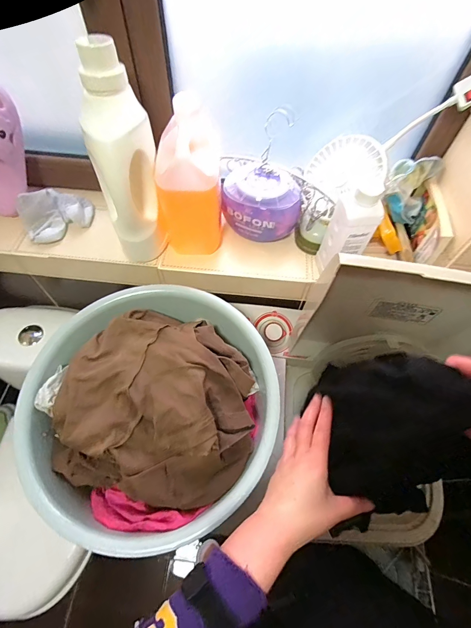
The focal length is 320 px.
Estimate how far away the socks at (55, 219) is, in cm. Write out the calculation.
Edges: (17, 213), (94, 213)
Physical span ~ 16.2 cm
Span in the image = 94 - 17 = 77 px
Depth = focal length * physical span / span in the image = 320 * 16.2 / 77 = 67.3 cm
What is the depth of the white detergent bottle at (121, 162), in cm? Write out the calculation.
Edges: (92, 33), (149, 261)
Physical span ~ 39.1 cm
Span in the image = sqrt((149 - 92)**2 + (261 - 33)**2) = 235 px
Depth = focal length * physical span / span in the image = 320 * 39.1 / 235 = 53.2 cm
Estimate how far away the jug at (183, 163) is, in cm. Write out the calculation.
Edges: (187, 91), (190, 255)
Physical span ~ 30.3 cm
Span in the image = sqrt((190 - 187)**2 + (255 - 91)**2) = 164 px
Depth = focal length * physical span / span in the image = 320 * 30.3 / 164 = 59.1 cm
